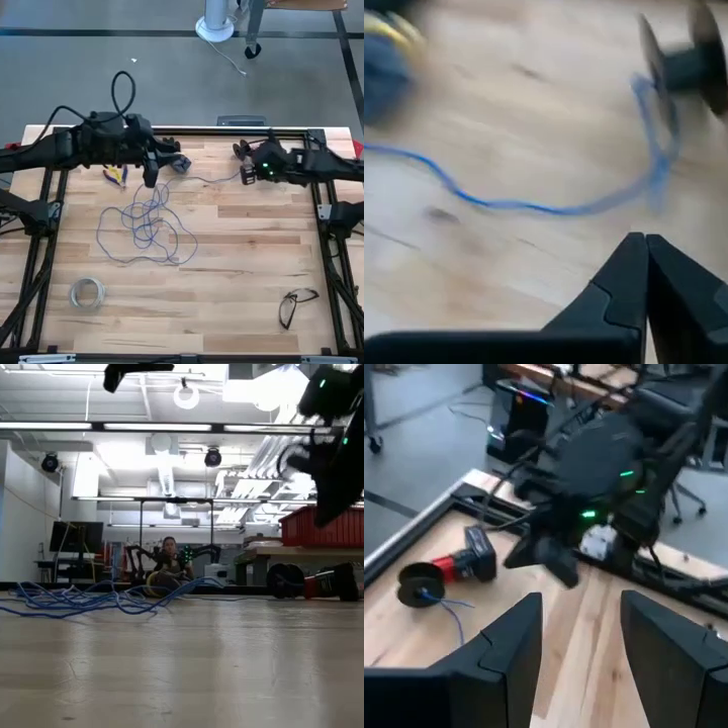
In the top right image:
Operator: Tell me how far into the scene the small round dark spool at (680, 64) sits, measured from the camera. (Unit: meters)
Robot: It's roughly 0.205 m from the lens.
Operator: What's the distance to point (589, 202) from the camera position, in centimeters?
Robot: The camera is 24.4 cm from point (589, 202).
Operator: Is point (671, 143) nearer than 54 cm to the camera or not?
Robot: yes
